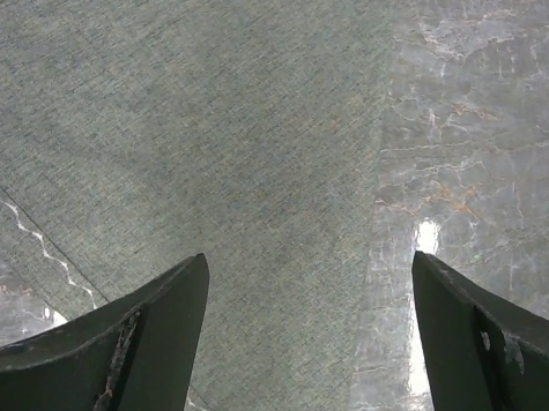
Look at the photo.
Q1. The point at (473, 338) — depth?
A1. Close to 9.0cm.

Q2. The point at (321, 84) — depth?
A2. Close to 33.9cm.

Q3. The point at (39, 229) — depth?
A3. Close to 29.1cm.

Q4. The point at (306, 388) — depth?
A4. Close to 34.3cm.

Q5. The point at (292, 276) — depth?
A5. Close to 33.7cm.

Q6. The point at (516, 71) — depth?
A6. Close to 39.3cm.

